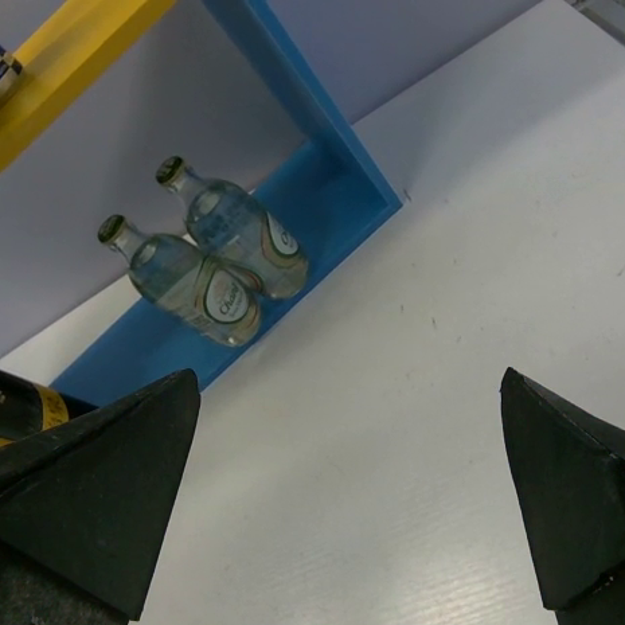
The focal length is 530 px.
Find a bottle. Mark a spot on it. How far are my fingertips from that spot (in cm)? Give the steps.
Where the fingertips would meet: at (346, 385), depth ≈ 14.9 cm
Bottle: at (188, 282), depth ≈ 45.6 cm
Ahead = object depth − fingertip depth = 45.6 − 14.9 = 30.7 cm
Right of the fingertips ≈ -14.8 cm
Down from the fingertips ≈ -5.0 cm
Total distance = √(ahead² + right² + down²) = √(30.7² + (-14.8)² + (-5.0)²) = 34.4 cm
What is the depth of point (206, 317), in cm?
47.9
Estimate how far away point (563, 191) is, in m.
0.446
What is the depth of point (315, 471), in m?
0.429
